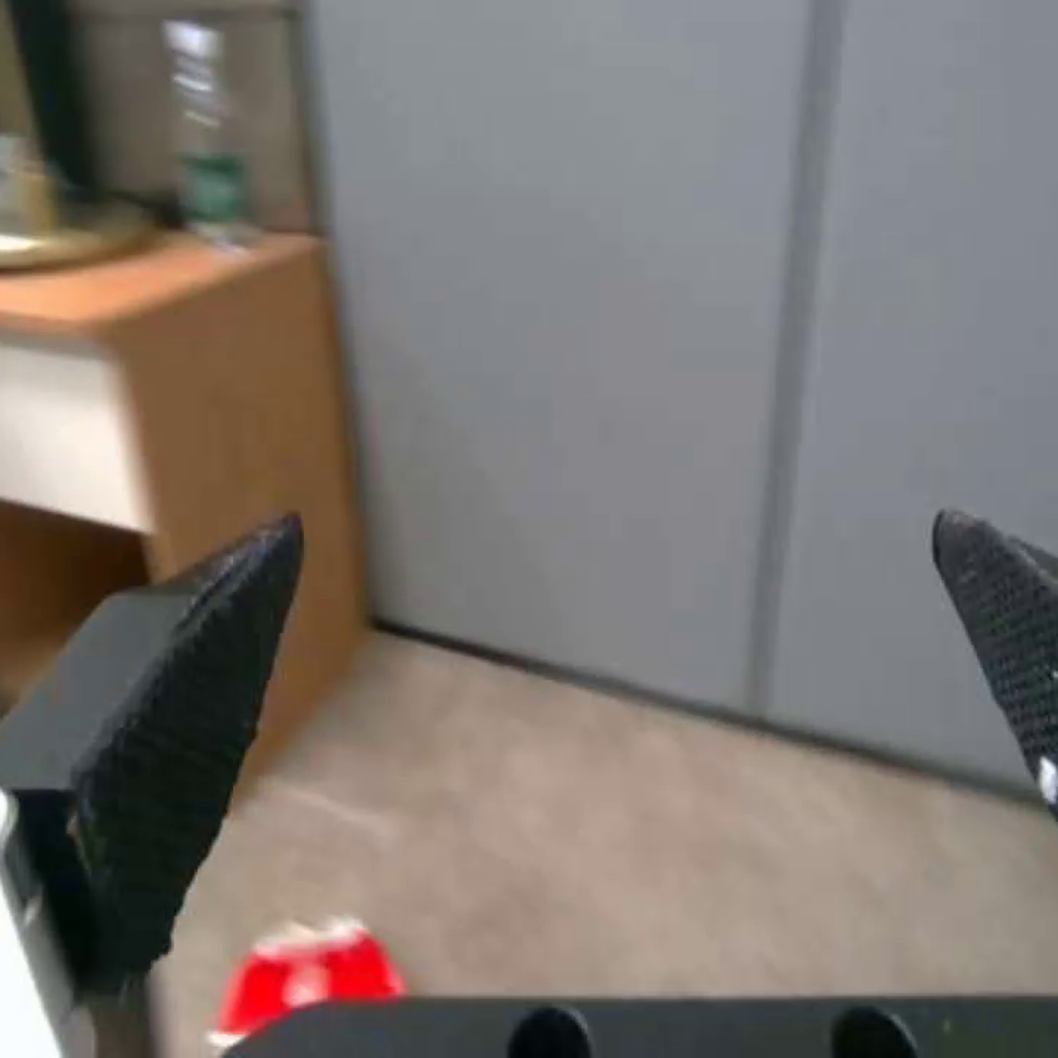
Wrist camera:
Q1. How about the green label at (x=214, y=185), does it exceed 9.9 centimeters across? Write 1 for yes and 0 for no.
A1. 0

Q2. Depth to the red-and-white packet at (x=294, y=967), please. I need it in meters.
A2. The camera is 0.614 meters from the red-and-white packet at (x=294, y=967).

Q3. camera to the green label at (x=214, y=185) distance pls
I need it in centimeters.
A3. The depth is 77.0 centimeters.

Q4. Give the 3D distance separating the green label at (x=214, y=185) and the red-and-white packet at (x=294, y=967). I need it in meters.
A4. Around 0.595 meters, point to point.

